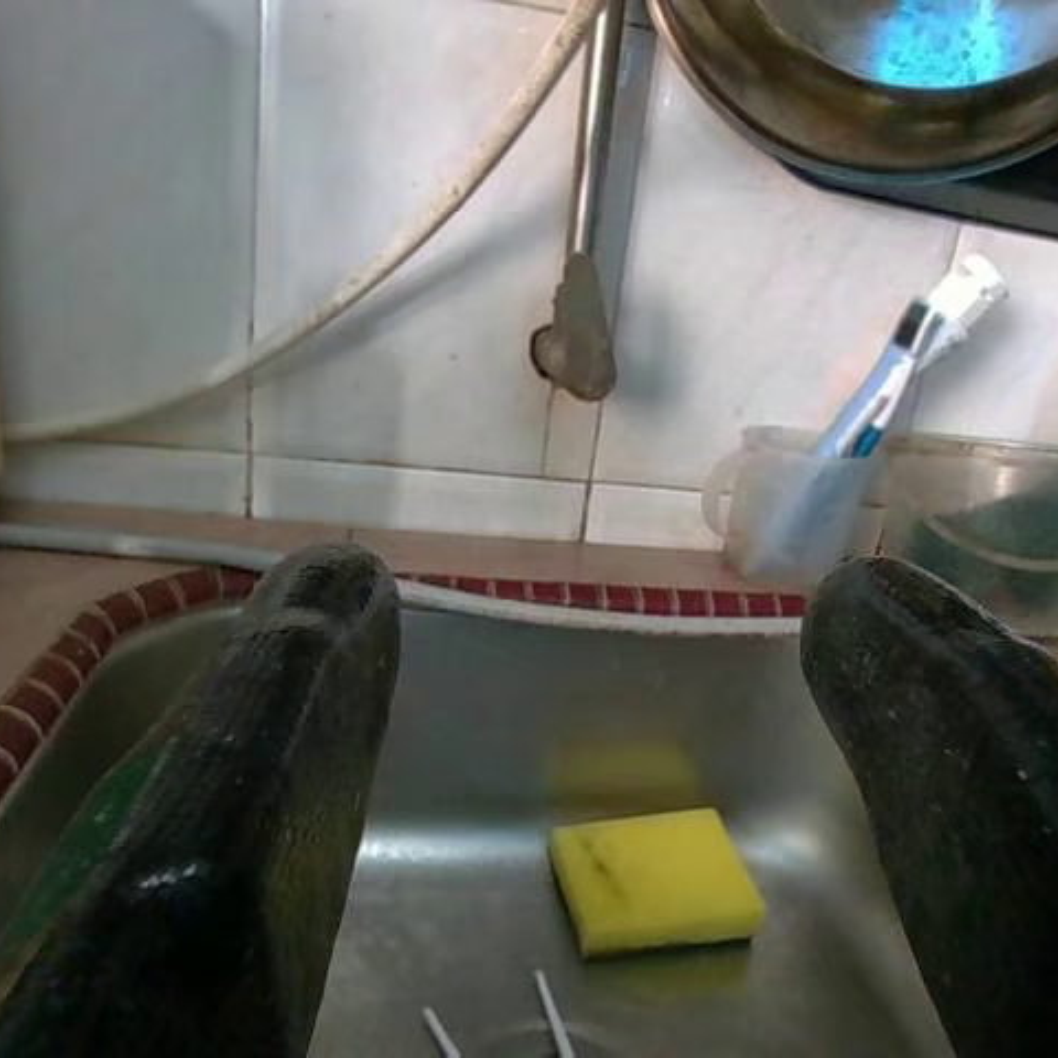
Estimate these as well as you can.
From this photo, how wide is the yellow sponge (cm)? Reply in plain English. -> The yellow sponge: about 6.6cm.
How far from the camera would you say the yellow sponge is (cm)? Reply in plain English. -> Estimated at 45.2cm.
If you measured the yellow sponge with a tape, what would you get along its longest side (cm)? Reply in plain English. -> close to 9.7cm
